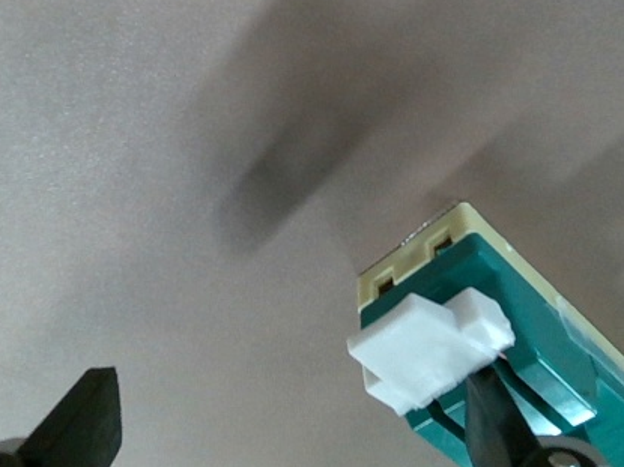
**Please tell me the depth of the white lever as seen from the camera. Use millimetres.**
136 mm

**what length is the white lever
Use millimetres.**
39 mm

